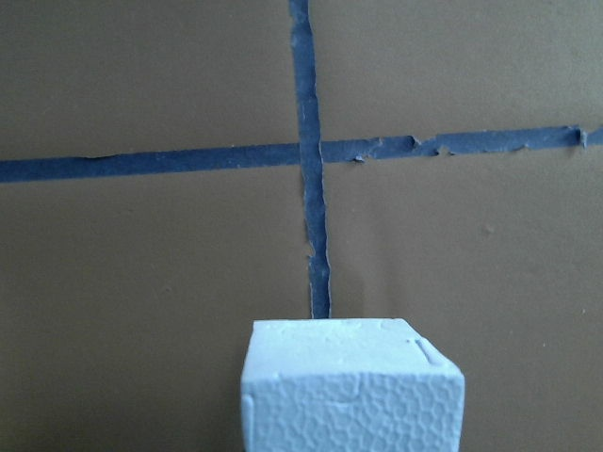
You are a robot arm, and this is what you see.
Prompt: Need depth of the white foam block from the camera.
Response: roughly 12.4cm

